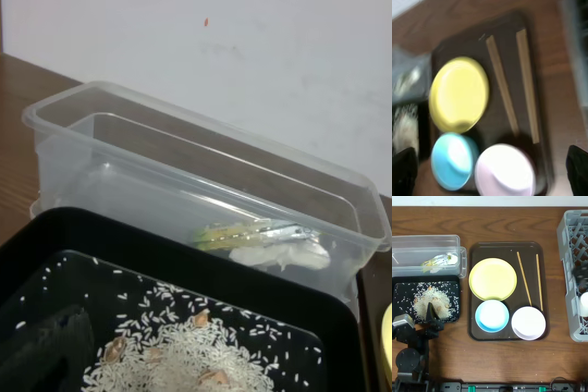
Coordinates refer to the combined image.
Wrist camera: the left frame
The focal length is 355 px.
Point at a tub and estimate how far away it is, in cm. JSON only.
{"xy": [115, 152], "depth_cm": 26.8}
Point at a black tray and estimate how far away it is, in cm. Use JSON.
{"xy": [6, 294], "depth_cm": 24.3}
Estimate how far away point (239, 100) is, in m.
0.581
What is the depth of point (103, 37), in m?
0.575
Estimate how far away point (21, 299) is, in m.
0.250
